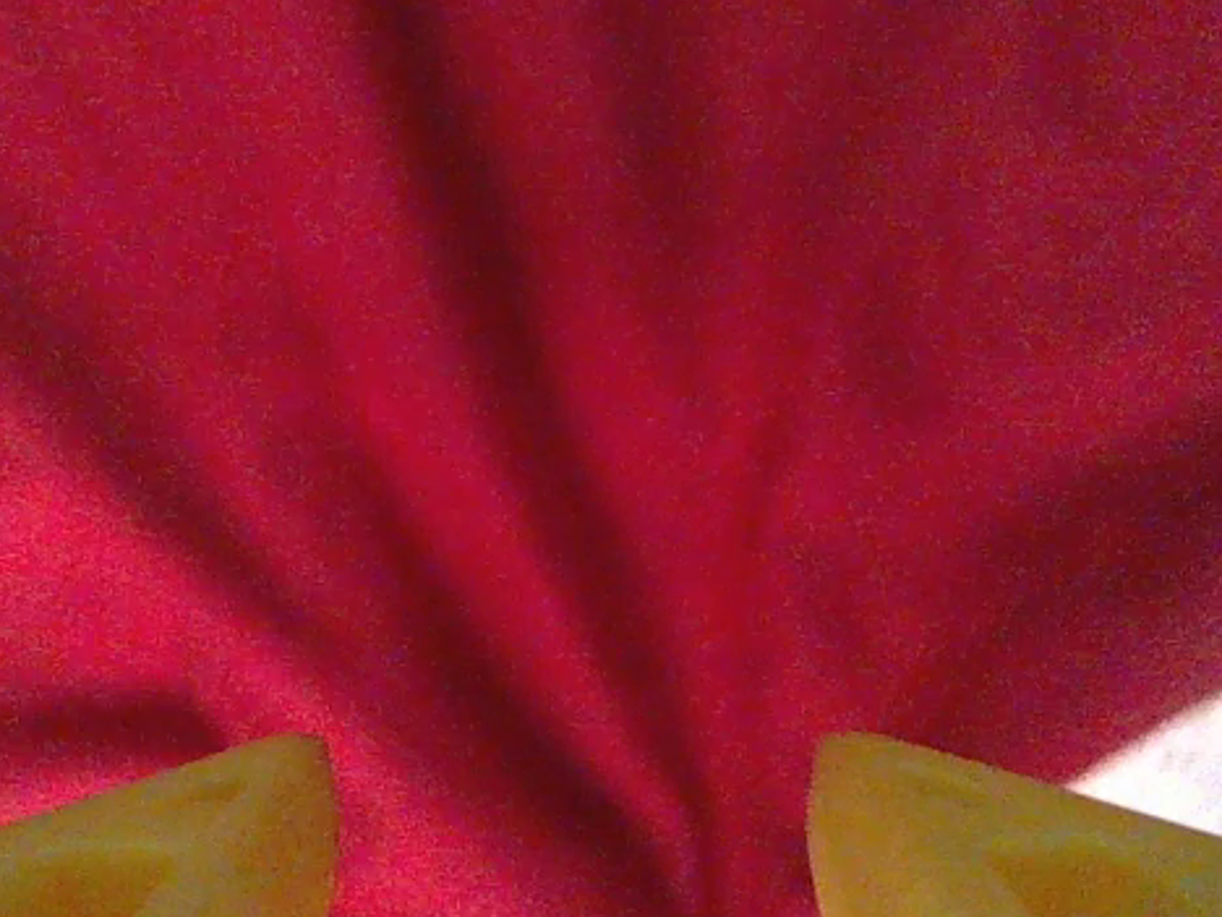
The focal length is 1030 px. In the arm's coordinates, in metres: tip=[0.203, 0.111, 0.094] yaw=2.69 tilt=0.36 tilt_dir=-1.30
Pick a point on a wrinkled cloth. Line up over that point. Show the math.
Wrinkled cloth: at (567, 293)
Where the gripper would land: (690, 521)
Gap right in the image ≈ -0.019 m
Gap up in the image ≈ 0.037 m
Image right, in the arm's axes = (cos(yaw), sin(yaw)) = (cos(2.69), sin(2.69)) = (-0.900, 0.436)
Image up, in the arm's axes = (-sin(yaw), cos(yaw)) = (-0.436, -0.900)
Move = gap right × image right + gap up × image up = -0.019 × (-0.900, 0.436) + 0.037 × (-0.436, -0.900) = (0.001, -0.042) m
New position = tip + move = (0.203, 0.111) + (0.001, -0.042) = (0.204, 0.069) m
Distance to move = √(0.001² + (-0.042)²) = 0.042 m
Lined up to begin with (within 0.02 m)? 0.042 ≥ 0.02, so no
